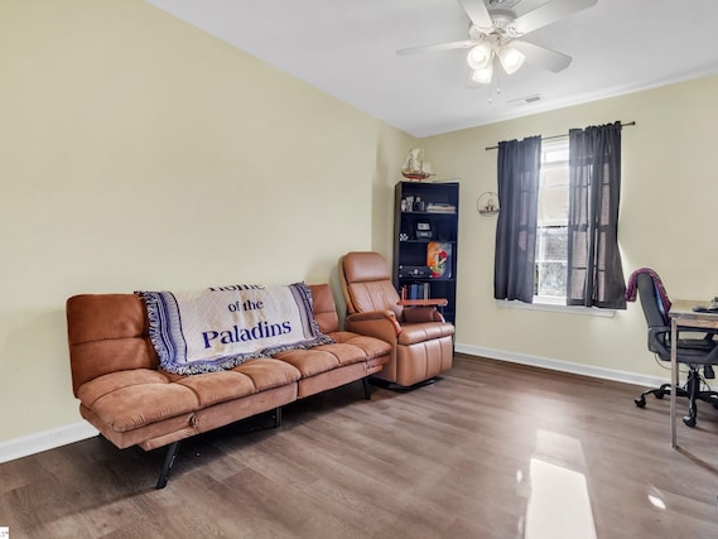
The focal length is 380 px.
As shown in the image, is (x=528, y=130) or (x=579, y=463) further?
(x=528, y=130)

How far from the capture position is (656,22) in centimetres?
236

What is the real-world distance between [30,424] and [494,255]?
13.1 feet

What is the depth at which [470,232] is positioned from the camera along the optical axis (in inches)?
174

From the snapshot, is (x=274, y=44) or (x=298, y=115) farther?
(x=298, y=115)

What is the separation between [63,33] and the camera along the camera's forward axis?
2.17m

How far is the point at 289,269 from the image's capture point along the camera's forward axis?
341cm

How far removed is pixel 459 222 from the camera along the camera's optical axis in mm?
4495

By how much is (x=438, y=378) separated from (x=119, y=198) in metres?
2.84

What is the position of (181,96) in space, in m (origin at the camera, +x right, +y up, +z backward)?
(-1.20, 1.18, -2.66)

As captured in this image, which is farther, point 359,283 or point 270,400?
point 359,283

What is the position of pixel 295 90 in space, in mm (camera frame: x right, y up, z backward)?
(-545, 1568, -3373)

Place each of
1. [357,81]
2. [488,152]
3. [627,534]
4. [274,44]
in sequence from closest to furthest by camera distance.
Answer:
[627,534]
[274,44]
[357,81]
[488,152]

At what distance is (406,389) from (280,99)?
2668 mm

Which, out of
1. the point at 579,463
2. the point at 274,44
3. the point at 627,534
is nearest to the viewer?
the point at 627,534

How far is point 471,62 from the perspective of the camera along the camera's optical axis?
2351 millimetres

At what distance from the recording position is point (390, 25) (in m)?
2.53

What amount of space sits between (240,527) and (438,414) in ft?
4.99

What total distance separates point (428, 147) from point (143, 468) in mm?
4274

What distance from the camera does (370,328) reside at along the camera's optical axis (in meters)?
3.24

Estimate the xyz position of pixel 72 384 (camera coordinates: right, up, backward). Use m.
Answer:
(-1.57, -0.63, -2.18)

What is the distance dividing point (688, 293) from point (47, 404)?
15.2 feet

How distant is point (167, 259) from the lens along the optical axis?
2625mm
